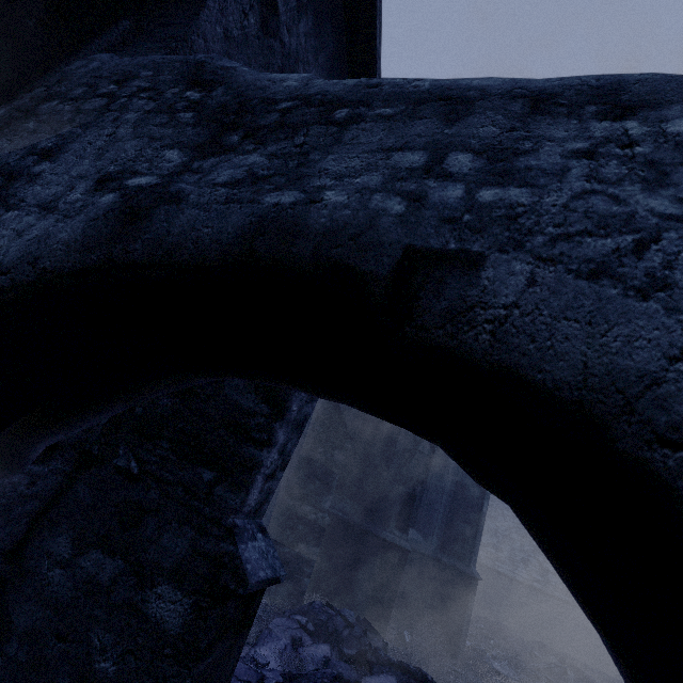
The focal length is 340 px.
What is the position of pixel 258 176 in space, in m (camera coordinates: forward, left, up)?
(1.02, 0.25, 0.49)

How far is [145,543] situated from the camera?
1.94 meters

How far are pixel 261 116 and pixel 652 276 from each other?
127 cm

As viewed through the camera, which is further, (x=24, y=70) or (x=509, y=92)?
(x=24, y=70)

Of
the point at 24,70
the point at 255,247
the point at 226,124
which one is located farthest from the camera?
the point at 24,70

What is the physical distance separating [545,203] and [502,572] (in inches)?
1007

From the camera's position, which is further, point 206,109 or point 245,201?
point 206,109

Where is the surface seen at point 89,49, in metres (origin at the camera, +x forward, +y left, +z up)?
(1.95, 1.44, 1.67)

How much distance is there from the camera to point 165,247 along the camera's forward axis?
928 millimetres

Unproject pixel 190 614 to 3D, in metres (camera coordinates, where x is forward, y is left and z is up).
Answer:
(1.76, 0.78, -1.40)

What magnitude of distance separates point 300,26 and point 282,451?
12.2 ft

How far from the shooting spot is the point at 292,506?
7953 mm

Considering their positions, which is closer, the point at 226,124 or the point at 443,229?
the point at 443,229

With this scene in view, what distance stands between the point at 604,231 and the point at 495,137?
0.41m

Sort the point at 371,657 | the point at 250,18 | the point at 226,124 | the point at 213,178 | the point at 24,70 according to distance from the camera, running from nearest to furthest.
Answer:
the point at 213,178 < the point at 226,124 < the point at 24,70 < the point at 250,18 < the point at 371,657

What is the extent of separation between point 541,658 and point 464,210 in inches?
759

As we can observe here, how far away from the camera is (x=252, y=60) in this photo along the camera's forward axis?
8.80 feet

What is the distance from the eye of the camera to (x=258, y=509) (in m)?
2.36

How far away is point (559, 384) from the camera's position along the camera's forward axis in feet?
1.83

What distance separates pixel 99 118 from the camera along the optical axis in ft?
4.75

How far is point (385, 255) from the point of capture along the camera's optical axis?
2.47ft

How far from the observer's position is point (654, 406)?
0.50 m

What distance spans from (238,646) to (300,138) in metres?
2.70
